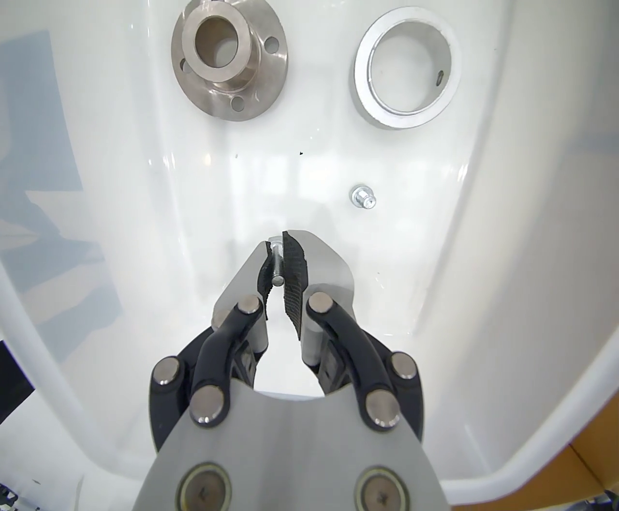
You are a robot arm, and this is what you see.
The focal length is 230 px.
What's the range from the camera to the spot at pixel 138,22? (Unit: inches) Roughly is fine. Around 4 inches
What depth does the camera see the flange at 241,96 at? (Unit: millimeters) Around 114 millimeters
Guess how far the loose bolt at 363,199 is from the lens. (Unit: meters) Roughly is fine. Around 0.14 meters
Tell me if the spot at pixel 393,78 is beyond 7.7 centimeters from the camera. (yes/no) Yes
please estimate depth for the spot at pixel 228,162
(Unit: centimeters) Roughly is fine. Around 14 centimeters
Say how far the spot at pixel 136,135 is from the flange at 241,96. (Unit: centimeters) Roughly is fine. Around 7 centimeters
